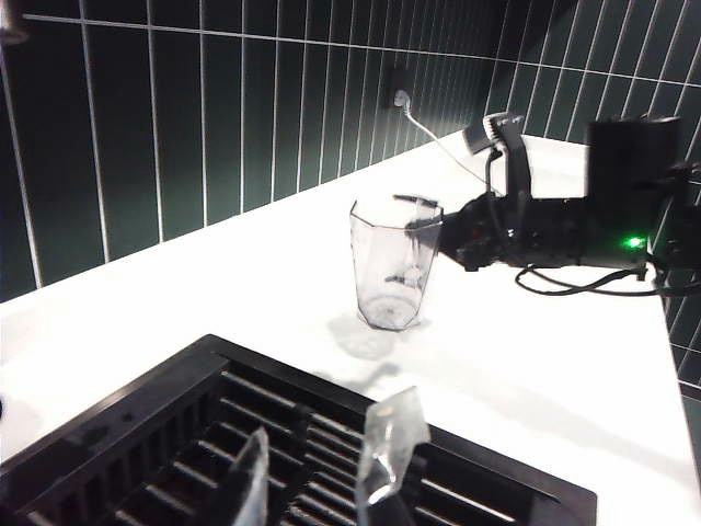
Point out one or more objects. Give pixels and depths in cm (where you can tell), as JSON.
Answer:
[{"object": "white countertop", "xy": [219, 285], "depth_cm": 64.9}, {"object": "white cable", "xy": [438, 140]}, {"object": "clear faceted mug", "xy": [393, 263]}]

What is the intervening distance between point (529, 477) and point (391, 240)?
22.5cm

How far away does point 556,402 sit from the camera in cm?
51.5

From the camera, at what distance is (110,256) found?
0.548 m

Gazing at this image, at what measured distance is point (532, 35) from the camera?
1.771 m

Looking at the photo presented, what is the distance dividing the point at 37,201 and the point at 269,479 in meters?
0.332

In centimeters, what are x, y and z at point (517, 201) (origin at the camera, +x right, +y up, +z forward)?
(13.0, 5.2, 41.0)

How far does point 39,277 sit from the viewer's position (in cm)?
48.0

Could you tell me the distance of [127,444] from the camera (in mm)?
399

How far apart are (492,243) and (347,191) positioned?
62.4cm

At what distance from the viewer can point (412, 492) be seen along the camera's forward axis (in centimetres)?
42.9

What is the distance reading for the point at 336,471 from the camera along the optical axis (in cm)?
46.3

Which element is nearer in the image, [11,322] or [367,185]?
[11,322]

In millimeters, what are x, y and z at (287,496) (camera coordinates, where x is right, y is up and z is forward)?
(-64, -206, 443)

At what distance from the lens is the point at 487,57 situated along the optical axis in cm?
184.3

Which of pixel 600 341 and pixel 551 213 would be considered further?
pixel 600 341

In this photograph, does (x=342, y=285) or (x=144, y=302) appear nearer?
(x=144, y=302)

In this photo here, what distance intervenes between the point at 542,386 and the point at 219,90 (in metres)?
0.521
